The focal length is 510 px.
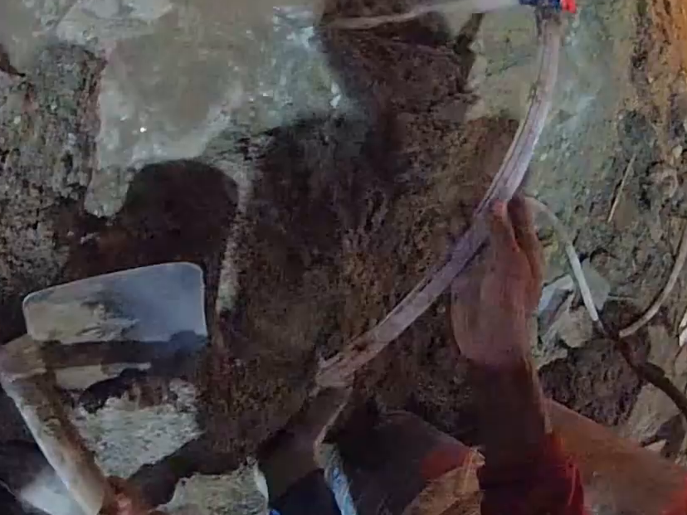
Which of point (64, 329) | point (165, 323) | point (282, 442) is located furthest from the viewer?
point (282, 442)

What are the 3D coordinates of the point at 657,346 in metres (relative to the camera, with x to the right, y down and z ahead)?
(1.032, 0.264, 1.419)

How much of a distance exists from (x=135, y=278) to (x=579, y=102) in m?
0.826

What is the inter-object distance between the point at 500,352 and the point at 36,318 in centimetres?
43.4

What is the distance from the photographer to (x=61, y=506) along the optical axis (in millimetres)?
591

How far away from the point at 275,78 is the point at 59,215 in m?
0.409

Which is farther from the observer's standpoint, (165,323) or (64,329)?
(165,323)

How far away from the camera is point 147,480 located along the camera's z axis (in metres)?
0.708

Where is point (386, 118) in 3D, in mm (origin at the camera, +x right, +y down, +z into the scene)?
(62, -195, 695)

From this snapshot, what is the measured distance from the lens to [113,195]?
2.351 ft

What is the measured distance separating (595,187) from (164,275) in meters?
1.085

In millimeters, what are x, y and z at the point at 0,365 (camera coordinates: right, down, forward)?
(-353, 106, 432)

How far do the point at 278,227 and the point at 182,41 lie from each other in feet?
1.146

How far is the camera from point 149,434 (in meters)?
0.592

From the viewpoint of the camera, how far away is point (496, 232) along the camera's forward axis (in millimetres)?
414

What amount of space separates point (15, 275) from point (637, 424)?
1847mm

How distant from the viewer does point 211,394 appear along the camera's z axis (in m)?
0.644

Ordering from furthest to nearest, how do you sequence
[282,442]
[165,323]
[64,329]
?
1. [282,442]
2. [165,323]
3. [64,329]

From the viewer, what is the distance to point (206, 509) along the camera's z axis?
0.851 meters

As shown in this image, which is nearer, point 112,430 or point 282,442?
point 112,430

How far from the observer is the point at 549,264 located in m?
1.122

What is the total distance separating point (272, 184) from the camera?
2.395 feet
